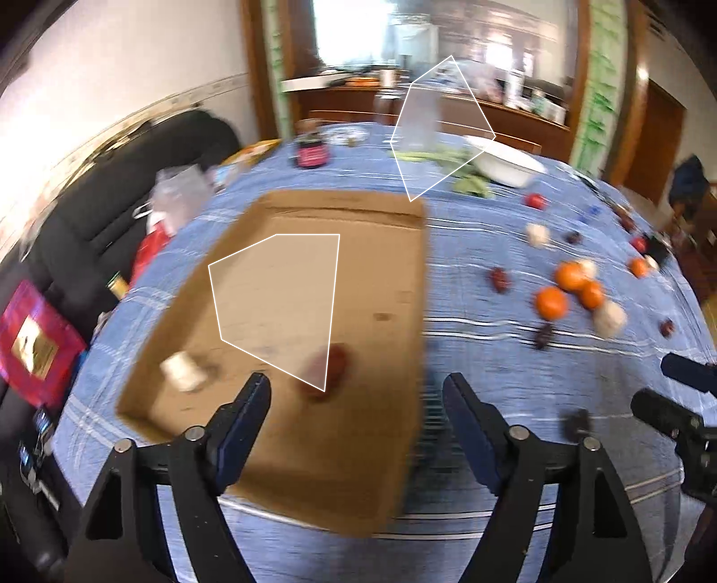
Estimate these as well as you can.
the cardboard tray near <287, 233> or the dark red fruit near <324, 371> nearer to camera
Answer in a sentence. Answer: Between the cardboard tray near <287, 233> and the dark red fruit near <324, 371>, the one closer to the camera is the dark red fruit.
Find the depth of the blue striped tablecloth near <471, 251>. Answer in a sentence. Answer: In camera coordinates, the blue striped tablecloth near <471, 251> has a depth of 281 mm.
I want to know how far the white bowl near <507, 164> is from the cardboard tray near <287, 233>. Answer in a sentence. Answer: Measured in 3D, the distance from the white bowl near <507, 164> to the cardboard tray near <287, 233> is 347 mm.
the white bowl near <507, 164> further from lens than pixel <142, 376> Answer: yep
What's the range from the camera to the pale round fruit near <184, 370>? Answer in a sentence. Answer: The camera sees the pale round fruit near <184, 370> at a depth of 171 mm.
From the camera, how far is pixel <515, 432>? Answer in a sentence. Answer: Pixel <515, 432> sits 68 mm from the camera.
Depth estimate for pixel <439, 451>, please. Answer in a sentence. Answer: The depth of pixel <439, 451> is 155 mm.
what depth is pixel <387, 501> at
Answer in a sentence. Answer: In camera coordinates, pixel <387, 501> has a depth of 113 mm.
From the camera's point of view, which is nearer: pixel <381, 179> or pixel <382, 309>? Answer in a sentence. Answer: Weighing pixel <381, 179> against pixel <382, 309> for camera distance, the nearer is pixel <382, 309>.
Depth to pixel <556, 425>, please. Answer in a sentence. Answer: The range from the camera to pixel <556, 425> is 154 mm.
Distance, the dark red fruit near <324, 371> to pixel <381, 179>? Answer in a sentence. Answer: The actual distance between the dark red fruit near <324, 371> and pixel <381, 179> is close to 335 mm.
